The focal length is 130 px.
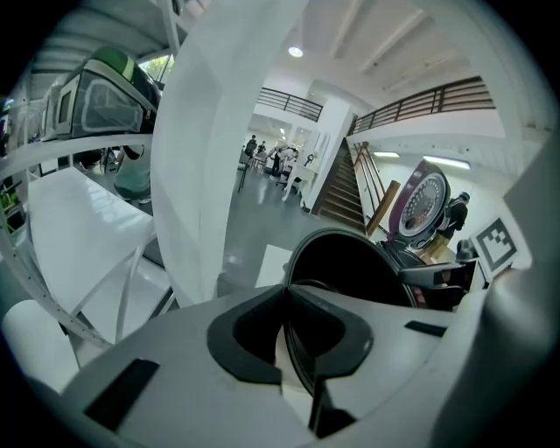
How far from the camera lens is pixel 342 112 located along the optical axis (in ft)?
6.070

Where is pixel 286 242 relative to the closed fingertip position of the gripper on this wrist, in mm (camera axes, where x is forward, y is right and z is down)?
(1452, 33, 198)

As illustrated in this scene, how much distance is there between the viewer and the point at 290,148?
3722 mm

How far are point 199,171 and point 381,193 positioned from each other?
10.907ft

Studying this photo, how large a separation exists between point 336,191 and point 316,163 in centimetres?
90.0

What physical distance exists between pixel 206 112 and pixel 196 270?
0.546 m

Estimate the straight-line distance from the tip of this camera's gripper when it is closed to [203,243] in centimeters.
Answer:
44.1

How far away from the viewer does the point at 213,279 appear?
66.7 centimetres

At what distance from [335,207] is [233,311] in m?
2.912

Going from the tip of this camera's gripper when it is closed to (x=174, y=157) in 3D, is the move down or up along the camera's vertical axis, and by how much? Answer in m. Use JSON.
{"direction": "up", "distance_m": 0.228}

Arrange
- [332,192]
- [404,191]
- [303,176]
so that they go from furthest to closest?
[332,192] > [303,176] > [404,191]

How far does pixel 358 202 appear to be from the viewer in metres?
2.961

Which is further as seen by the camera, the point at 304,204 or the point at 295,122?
the point at 295,122

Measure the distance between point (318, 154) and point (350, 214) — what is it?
149.4 cm

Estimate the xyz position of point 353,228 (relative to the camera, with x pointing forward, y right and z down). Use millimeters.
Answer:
(2579, 1468, 147)

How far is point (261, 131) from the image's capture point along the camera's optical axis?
4.720 meters

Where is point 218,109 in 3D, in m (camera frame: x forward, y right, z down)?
(0.244, -0.158, -0.274)

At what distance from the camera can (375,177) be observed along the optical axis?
9.162ft

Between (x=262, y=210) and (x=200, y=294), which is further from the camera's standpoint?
(x=262, y=210)

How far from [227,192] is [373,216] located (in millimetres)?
2918

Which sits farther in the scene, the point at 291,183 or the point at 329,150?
the point at 291,183

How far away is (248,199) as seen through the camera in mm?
2209

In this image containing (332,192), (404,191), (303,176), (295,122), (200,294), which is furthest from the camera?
(295,122)

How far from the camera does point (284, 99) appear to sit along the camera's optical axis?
411.6 cm

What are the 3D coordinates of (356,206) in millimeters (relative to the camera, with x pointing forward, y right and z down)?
(2863, 1729, -373)

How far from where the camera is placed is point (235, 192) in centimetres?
227.7

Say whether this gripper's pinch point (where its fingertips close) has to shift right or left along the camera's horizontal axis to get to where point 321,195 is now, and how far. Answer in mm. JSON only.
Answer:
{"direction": "right", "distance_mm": 675}
